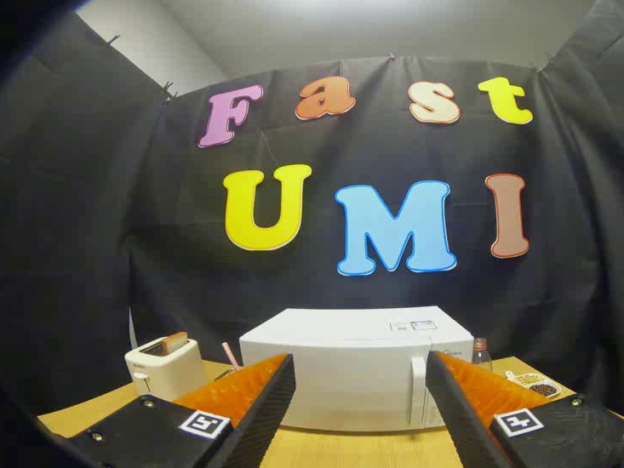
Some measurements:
Q1. If you measured from the camera, how much farther would point (535,114) be than point (599,291) (mm)? Leave out the unit.
A1. 192

Q2. What is the distance between the camera and point (252,300) (mm)? Leave out the unit.
A2. 867

Q3. Give me the depth of point (257,345). Use mm. Leave out the unit.
A3. 430

Q4. What's the range from the camera to point (419,189) (mm)? Leave out the unit.
A4. 779

Q5. 400 mm — is point (247,178) closer than that to the camera?
A5. no

